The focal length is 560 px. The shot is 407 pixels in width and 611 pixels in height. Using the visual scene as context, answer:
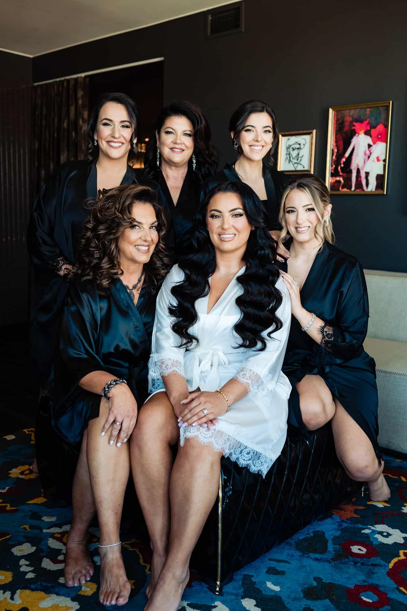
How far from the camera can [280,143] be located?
423 cm

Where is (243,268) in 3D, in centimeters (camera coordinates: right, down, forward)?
(15, -14, 213)

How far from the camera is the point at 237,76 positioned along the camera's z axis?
4469mm

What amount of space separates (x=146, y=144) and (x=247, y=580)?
14.6 ft

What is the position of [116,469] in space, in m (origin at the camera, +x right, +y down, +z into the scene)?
(-0.28, 0.52, 1.80)

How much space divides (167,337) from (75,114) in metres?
4.41

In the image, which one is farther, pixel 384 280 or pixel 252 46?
pixel 252 46

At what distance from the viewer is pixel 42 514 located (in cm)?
227

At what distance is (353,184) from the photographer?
3.86 m

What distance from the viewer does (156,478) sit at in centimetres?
177

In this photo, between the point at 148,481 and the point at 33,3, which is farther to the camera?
the point at 33,3

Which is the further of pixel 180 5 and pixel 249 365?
pixel 180 5

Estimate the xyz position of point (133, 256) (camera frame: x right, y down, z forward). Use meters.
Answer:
(-0.26, -0.18, 2.11)

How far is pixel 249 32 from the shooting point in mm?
4363

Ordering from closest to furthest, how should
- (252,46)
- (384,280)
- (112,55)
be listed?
(384,280) → (252,46) → (112,55)

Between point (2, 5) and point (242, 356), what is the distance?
159 inches

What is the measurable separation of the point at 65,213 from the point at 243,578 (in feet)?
5.48

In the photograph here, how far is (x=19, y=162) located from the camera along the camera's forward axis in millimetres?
6105

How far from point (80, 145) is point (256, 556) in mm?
4739

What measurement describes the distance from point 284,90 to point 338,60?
1.54 feet

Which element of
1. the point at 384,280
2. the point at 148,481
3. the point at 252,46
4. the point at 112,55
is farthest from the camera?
the point at 112,55

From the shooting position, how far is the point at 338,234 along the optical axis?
4.02m

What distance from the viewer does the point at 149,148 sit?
9.04 feet
